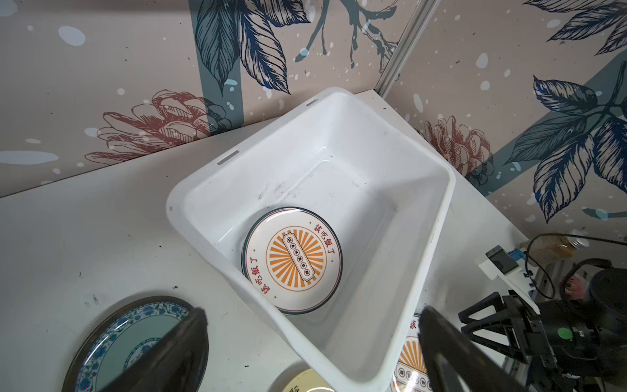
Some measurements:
Input: Drag the teal-patterned plate located at x=135, y=339 horizontally toward the nearest side edge of the frame. Which of its sides is at the back, left or right?
Output: right
Input: Should the camera pan right to bring the teal-patterned plate located at x=135, y=339 to the centre of the shot?
Output: no
